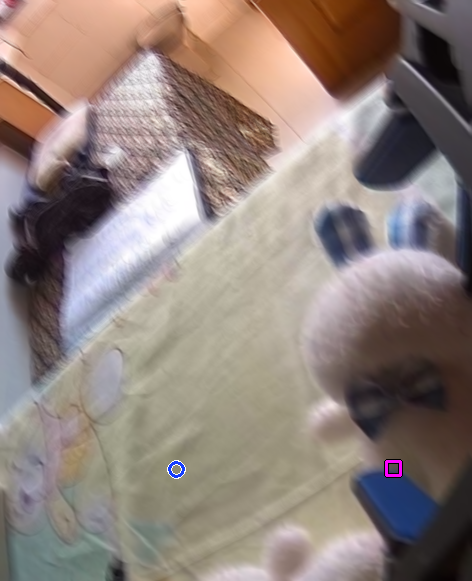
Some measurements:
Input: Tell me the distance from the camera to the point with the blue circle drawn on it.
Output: 29.4 cm.
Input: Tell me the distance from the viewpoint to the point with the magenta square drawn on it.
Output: 17.2 cm.
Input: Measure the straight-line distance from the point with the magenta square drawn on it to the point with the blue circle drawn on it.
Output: 16.9 cm.
